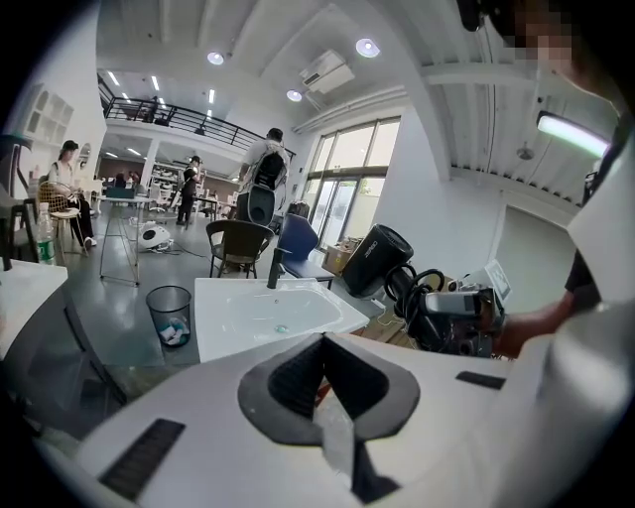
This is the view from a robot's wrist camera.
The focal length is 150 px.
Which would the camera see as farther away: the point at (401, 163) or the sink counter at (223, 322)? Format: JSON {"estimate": "point at (401, 163)"}
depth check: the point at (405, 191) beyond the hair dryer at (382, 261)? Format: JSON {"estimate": true}
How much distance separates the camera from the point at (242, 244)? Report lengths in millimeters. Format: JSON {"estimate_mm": 1005}
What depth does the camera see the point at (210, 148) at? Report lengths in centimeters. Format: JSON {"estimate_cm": 377.5}
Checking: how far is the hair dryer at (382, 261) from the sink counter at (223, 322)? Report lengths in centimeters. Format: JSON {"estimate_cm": 42.6}
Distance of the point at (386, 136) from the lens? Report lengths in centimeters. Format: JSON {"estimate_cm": 321.8}
